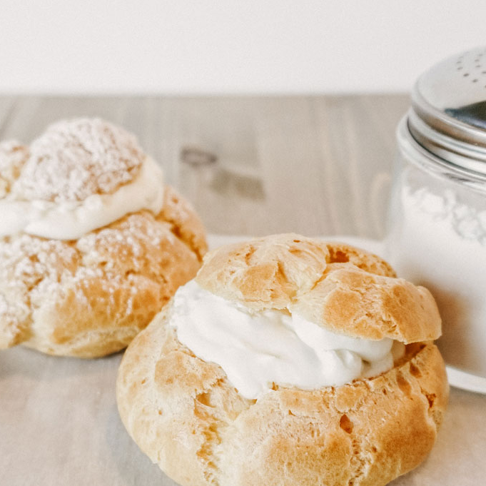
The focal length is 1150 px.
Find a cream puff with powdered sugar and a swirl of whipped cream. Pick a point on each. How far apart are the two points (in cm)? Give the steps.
Cream puff with powdered sugar: at (287, 376), depth ≈ 26.5 cm
Swirl of whipped cream: at (272, 345), depth ≈ 27.0 cm
Offset across the image ≈ 0.7 cm
Depth offset = 27.0 - 26.5 = 0.5 cm
Straight-line distance = sqrt(offset across the image^2 + depth offset^2) = sqrt(0.7^2 + 0.5^2) = 0.9 cm
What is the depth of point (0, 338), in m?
0.31
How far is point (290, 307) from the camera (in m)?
0.27
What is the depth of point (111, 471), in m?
0.28
